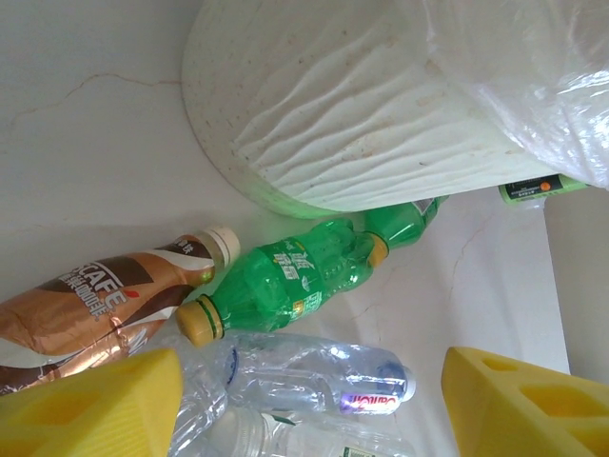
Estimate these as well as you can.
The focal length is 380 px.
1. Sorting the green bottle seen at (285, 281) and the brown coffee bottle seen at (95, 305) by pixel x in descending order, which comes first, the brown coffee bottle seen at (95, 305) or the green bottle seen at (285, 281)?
the green bottle
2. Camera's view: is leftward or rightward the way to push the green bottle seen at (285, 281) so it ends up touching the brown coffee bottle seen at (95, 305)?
leftward
